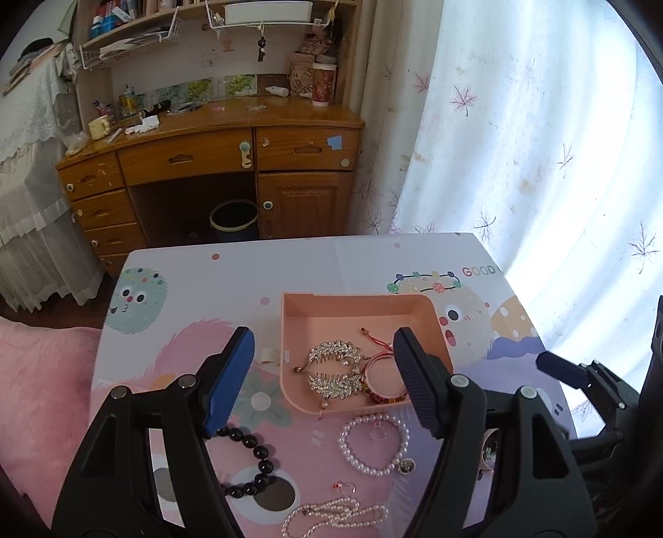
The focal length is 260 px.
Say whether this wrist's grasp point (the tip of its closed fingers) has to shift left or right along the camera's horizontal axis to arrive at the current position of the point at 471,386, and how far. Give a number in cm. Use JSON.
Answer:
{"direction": "right", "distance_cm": 4.8}

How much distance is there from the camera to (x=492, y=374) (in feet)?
0.85

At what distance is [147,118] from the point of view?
1.997ft

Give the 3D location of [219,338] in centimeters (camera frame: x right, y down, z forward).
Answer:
(-12.5, 9.3, 27.2)

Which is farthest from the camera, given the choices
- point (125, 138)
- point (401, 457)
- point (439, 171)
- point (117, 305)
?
point (125, 138)

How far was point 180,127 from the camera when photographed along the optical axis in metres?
0.61

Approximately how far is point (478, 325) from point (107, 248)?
4.235 feet

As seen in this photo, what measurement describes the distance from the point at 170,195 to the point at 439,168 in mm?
1093

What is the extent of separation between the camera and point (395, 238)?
1.406 ft

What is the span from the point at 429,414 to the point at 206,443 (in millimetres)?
237

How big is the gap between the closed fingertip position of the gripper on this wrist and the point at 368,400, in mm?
158

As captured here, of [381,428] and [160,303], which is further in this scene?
[160,303]

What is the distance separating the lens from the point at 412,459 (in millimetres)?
190

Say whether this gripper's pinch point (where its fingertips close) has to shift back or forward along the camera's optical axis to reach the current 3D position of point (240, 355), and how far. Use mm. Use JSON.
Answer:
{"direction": "back", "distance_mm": 36}

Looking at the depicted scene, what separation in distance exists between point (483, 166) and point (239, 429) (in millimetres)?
584

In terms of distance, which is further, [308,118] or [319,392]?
[308,118]

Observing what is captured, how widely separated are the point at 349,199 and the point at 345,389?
2.528 feet

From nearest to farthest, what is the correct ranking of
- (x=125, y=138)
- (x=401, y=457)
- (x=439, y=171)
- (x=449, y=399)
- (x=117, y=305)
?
1. (x=449, y=399)
2. (x=401, y=457)
3. (x=117, y=305)
4. (x=439, y=171)
5. (x=125, y=138)

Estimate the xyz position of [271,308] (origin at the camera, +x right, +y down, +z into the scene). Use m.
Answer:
(-0.068, 0.061, 0.310)

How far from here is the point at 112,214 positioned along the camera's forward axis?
72.1cm

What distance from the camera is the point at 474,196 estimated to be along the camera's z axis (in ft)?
1.53

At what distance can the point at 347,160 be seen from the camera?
80.0cm

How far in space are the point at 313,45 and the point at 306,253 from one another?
3.281 feet

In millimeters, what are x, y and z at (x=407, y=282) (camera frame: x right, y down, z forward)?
(120, 34, 360)

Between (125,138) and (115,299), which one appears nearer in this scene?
(115,299)

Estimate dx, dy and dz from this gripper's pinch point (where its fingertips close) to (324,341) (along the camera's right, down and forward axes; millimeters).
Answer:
(-2, 59, 154)

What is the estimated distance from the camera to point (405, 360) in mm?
97
